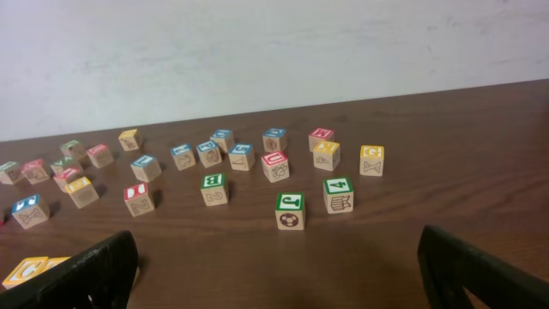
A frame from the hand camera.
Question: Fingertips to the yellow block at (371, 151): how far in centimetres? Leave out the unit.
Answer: 31.5

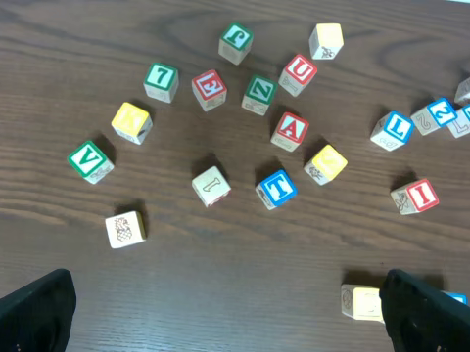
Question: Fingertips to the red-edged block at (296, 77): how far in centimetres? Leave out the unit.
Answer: 31.7

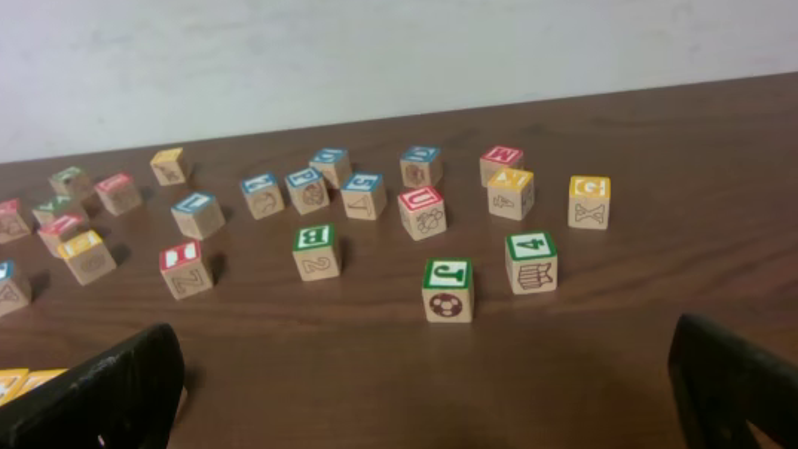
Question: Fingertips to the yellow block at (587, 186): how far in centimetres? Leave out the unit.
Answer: 31.5

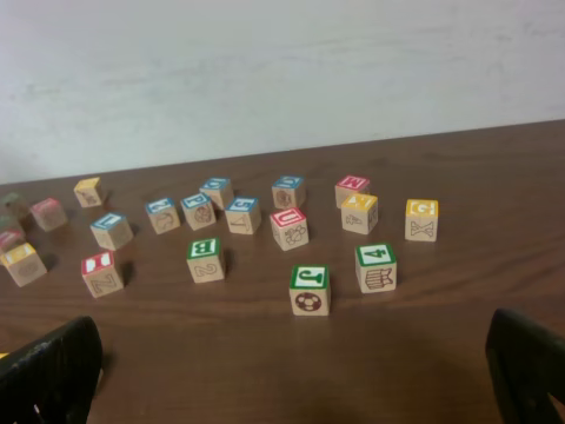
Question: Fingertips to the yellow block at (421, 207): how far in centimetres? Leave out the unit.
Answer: 31.5

